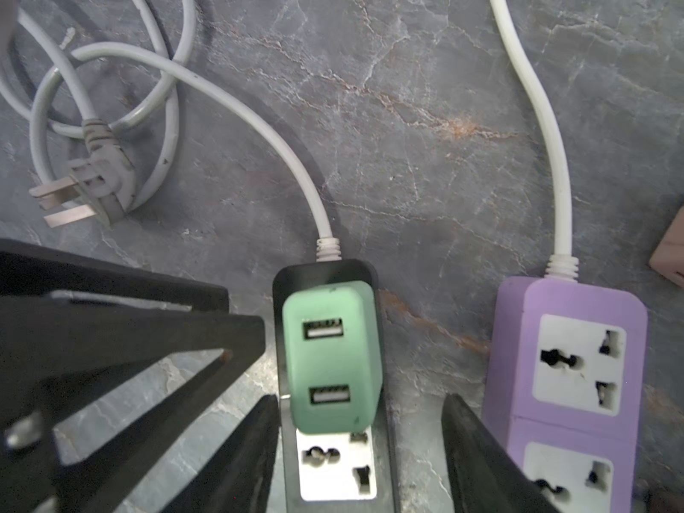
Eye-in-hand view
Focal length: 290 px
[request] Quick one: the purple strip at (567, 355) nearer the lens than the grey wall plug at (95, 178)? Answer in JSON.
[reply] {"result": true}
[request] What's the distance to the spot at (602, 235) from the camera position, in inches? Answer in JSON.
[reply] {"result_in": 5.6}
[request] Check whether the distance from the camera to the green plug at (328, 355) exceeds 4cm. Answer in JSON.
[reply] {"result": true}
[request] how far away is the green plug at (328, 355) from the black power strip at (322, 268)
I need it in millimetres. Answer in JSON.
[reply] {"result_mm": 54}
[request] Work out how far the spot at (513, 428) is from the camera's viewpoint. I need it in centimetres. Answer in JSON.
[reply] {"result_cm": 11.9}
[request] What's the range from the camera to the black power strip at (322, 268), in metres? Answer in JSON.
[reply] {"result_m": 0.137}
